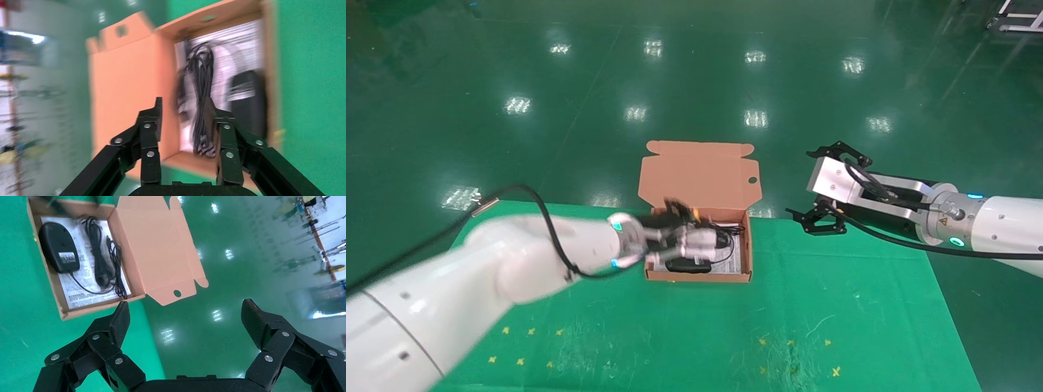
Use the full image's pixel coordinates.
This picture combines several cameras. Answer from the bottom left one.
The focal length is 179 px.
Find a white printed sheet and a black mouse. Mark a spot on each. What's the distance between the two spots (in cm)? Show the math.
White printed sheet: pixel (79, 296), depth ≈ 38.6 cm
Black mouse: pixel (59, 246), depth ≈ 36.8 cm
Offset across the image ≈ 10.8 cm
Depth offset = 38.6 - 36.8 = 1.8 cm
Straight-line distance = sqrt(offset across the image^2 + depth offset^2) = sqrt(10.8^2 + 1.8^2) = 10.9 cm
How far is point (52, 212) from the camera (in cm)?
38.5
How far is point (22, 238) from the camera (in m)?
0.347
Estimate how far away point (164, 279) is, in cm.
46.0
